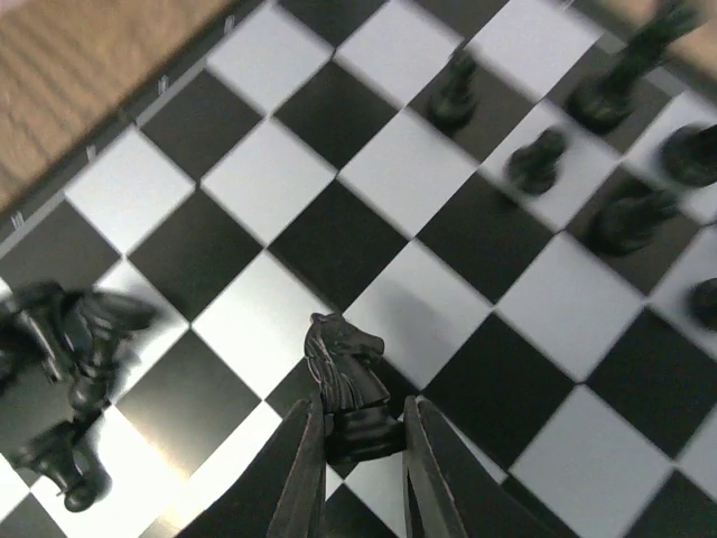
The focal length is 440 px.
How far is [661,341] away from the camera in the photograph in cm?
12.4

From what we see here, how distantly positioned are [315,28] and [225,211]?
72 millimetres

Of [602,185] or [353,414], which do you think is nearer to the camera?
[353,414]

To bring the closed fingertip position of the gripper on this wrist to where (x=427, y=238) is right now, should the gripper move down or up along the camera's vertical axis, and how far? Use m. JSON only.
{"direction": "up", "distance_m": 0.044}

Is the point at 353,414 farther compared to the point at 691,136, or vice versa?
the point at 691,136

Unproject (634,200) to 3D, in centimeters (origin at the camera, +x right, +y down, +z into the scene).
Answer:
(8.3, -2.0, 12.9)

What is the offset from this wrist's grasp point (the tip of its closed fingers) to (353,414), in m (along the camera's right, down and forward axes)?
(-0.002, -0.002, 0.003)

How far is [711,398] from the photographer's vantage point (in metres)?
0.121

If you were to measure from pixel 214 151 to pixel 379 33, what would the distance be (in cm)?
7.0

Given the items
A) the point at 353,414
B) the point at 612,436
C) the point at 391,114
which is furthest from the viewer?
the point at 391,114

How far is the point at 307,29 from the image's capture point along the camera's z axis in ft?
0.498

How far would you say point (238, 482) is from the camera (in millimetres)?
60

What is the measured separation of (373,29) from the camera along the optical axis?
15.1 cm

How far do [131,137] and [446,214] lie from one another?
0.353ft

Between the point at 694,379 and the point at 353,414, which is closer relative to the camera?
the point at 353,414

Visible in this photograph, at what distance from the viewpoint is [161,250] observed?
0.137m

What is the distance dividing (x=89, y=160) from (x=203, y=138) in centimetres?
3.9

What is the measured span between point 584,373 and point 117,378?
136mm

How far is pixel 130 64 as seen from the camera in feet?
0.561

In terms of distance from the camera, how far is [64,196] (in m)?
0.143

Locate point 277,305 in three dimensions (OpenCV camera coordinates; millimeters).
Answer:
(-24, 11, 131)

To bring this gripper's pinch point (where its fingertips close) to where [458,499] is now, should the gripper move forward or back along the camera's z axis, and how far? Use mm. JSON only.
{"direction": "back", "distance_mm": 39}

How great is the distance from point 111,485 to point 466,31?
0.592 ft

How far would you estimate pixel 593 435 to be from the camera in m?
0.120

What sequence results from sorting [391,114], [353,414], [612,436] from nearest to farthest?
[353,414] → [612,436] → [391,114]

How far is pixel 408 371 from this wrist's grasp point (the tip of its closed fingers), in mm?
34

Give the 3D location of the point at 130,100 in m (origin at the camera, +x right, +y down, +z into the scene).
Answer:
(-0.078, -0.058, 0.149)
